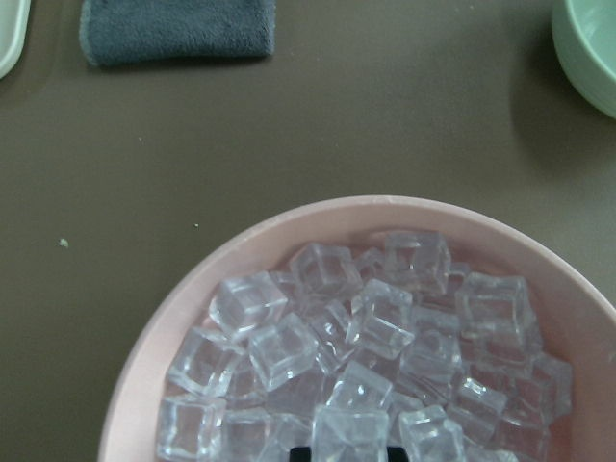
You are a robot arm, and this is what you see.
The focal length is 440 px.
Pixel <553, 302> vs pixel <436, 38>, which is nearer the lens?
That would be pixel <553, 302>.
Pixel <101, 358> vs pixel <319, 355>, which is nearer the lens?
That would be pixel <319, 355>.
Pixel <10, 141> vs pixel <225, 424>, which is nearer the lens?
That would be pixel <225, 424>.
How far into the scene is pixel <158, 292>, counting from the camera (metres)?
About 0.267 m from the camera.
